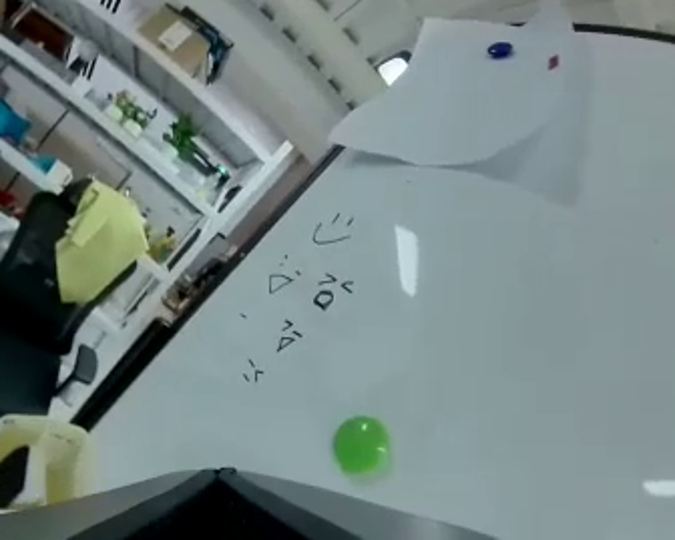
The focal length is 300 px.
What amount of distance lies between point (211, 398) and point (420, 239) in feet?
0.641

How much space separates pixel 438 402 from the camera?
6.04 inches

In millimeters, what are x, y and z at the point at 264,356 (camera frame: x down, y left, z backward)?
(64, 52, -216)

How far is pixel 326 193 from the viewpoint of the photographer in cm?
30.7

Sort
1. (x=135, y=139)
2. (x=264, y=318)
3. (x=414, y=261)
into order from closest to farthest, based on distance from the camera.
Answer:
(x=414, y=261) → (x=264, y=318) → (x=135, y=139)

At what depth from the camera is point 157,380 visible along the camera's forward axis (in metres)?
0.247

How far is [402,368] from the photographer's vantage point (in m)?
0.172

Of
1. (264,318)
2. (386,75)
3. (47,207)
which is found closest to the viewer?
(264,318)

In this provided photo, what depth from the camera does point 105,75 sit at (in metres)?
1.343

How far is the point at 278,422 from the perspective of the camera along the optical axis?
0.581ft

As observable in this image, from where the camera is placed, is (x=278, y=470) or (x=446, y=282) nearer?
(x=278, y=470)

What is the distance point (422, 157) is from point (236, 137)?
157.8 centimetres

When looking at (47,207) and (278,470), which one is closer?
(278,470)

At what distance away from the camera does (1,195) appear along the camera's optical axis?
0.959m

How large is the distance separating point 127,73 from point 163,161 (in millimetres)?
814

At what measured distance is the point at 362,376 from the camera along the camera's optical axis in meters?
0.178

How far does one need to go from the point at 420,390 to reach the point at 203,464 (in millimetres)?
154

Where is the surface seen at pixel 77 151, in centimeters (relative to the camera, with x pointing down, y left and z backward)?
(-121.6, 224.3, -202.7)

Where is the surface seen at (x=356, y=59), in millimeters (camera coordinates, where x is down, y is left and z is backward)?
(-1410, -213, -1958)

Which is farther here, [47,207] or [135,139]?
[135,139]

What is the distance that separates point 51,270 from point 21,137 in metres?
0.914

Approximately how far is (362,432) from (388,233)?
0.142 m

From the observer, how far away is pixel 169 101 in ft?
5.073
